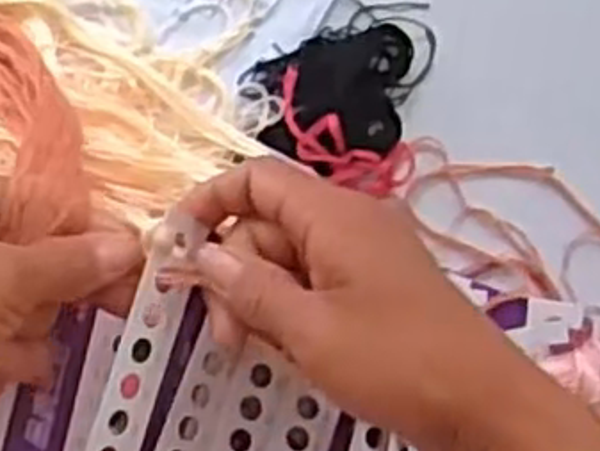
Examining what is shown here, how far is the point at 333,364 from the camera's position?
385 millimetres

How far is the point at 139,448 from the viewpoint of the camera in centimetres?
43.5

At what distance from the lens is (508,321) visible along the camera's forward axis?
52.6 cm

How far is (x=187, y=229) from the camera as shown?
439mm

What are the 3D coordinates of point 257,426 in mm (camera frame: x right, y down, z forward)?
(-17, 81, 476)

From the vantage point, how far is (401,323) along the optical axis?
15.25 inches

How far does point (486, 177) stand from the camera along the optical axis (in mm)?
569

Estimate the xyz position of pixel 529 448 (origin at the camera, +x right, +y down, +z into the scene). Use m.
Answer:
(0.071, 0.069, 0.370)

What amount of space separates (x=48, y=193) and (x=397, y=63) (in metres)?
0.205

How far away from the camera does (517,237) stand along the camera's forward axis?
0.565m

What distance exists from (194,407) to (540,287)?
0.621ft

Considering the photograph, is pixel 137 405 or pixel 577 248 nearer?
pixel 137 405

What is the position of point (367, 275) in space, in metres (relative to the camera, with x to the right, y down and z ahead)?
(0.023, 0.017, 0.395)

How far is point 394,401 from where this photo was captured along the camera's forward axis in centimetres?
38.1

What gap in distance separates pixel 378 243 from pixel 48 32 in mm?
211

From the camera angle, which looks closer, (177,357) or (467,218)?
(177,357)

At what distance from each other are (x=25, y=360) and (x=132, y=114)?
0.157 meters

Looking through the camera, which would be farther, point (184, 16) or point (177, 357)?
point (184, 16)

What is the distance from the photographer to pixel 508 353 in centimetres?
38.8

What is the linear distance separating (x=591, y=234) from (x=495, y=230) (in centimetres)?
4.6
